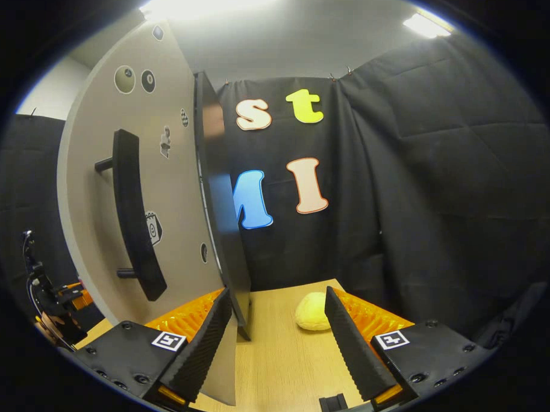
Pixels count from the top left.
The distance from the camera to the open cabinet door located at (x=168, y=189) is 24.2 centimeters.
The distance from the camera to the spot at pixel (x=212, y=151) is 48.2 centimeters.
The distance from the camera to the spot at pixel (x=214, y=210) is 43.2 centimeters.
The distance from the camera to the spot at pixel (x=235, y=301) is 46.2 centimeters.
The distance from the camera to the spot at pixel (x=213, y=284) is 36.9 centimeters.
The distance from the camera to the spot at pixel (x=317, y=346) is 43.7 centimeters.
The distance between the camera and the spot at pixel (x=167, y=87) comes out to 22.4 centimeters.
